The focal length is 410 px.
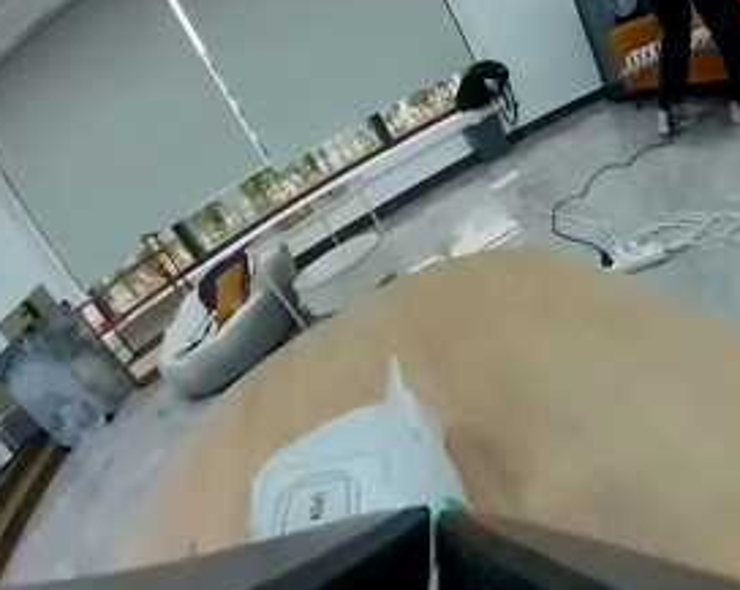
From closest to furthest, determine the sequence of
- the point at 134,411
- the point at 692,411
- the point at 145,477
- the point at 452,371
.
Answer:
the point at 692,411 < the point at 452,371 < the point at 145,477 < the point at 134,411

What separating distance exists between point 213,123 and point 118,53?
35.14 inches

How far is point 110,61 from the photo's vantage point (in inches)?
100.48

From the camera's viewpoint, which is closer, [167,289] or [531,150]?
[531,150]

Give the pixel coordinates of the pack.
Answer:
[333, 488]

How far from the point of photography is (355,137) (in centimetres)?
304.7

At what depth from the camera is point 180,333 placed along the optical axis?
225.2 cm

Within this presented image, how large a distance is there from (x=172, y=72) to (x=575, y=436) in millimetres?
3333

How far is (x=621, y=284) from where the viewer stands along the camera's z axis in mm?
272

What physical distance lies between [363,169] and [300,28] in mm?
1128

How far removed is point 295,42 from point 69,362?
2719 millimetres

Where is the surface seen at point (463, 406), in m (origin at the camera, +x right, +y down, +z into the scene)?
(0.062, 0.076, 0.264)

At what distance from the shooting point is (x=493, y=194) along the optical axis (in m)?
2.251

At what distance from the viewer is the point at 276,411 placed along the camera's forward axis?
1.298ft

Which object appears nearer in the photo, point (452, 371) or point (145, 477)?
point (452, 371)

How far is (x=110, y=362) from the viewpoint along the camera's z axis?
283.9 centimetres

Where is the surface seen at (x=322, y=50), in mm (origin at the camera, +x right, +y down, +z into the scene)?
(-385, -1765, 2765)

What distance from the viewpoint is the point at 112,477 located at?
1906mm
